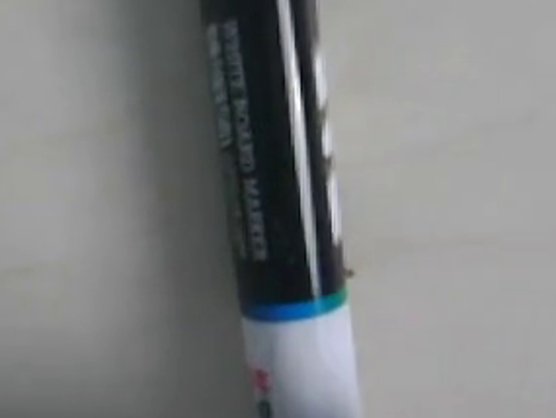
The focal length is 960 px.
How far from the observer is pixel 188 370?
13.8 cm

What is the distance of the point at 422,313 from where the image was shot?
0.14 metres

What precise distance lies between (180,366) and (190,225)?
2.1cm

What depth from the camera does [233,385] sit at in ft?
0.46

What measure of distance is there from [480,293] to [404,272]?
11 millimetres

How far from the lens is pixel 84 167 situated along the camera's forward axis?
0.13 meters

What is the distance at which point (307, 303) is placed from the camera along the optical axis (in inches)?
4.58

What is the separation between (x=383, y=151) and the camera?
5.14 inches

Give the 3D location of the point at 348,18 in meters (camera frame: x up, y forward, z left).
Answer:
(0.025, 0.127, -0.009)

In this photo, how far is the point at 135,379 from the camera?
0.14 m

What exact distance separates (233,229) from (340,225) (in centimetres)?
2.0

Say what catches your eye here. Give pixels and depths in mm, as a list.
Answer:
- marker [287,217]: 114 mm

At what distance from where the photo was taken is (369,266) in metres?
0.13

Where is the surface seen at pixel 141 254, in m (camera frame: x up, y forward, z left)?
(-0.006, 0.135, 0.019)

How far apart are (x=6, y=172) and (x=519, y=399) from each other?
0.08 metres

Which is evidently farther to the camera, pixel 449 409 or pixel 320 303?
pixel 449 409
